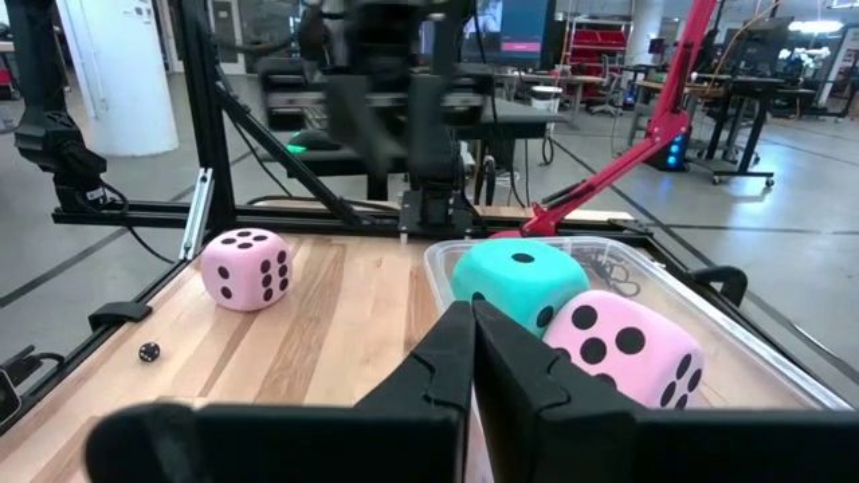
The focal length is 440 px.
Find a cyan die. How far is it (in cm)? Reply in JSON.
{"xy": [514, 273], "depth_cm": 30.7}
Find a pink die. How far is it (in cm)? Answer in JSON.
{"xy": [627, 346], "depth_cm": 25.9}
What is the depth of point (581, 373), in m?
0.069
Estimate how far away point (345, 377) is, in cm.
43.5
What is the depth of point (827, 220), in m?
3.389
